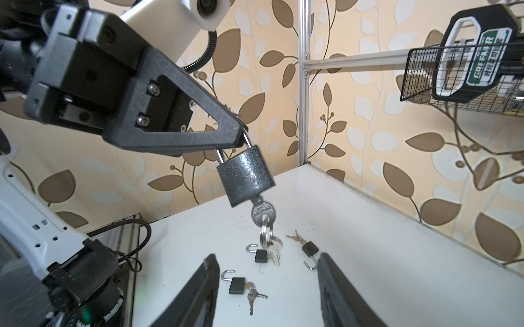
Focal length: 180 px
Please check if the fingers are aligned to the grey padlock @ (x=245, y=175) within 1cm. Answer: No.
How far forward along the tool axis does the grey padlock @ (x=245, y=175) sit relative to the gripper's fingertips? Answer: About 0.041m.
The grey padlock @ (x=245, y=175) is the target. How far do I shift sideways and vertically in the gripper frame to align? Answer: 0.013m to the left, then 0.025m up.
